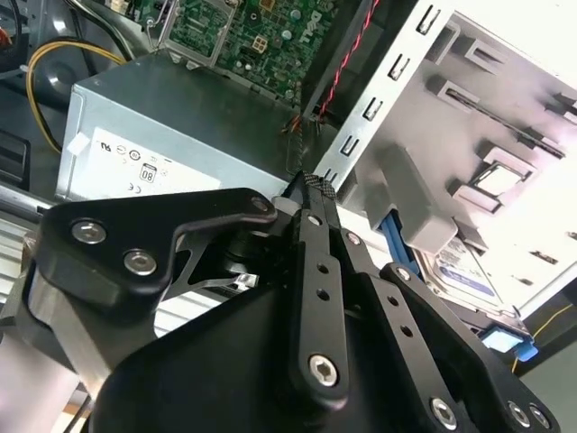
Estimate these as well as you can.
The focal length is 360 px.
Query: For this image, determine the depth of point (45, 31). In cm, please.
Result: 31.4 cm
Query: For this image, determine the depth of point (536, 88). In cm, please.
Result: 32.6 cm
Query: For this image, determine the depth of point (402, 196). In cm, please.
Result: 29.7 cm
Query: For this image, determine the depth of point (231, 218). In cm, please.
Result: 10.0 cm
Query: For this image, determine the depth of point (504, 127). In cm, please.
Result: 34.5 cm
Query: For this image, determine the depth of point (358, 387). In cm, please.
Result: 7.1 cm
